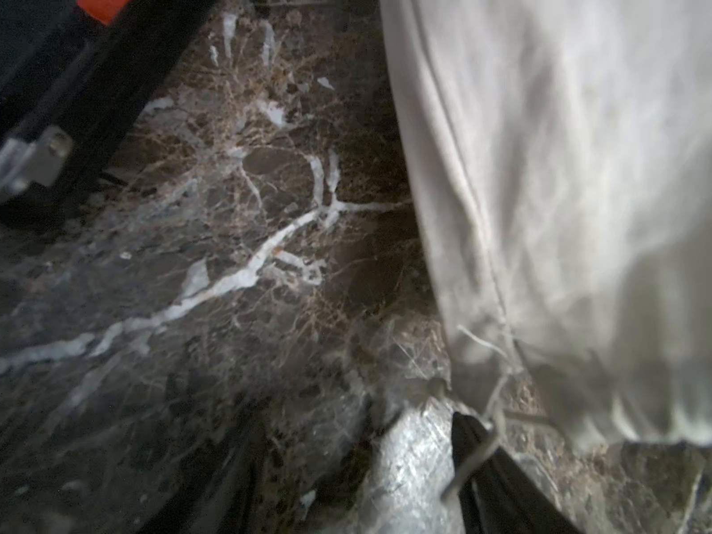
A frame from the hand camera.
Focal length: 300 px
the spot at pixel (x=269, y=479) depth estimate = 0.10 m.
the spot at pixel (x=210, y=204) observed depth = 0.12 m.
the spot at pixel (x=596, y=455) vs the spot at pixel (x=216, y=417) nearer = The spot at pixel (x=216, y=417).
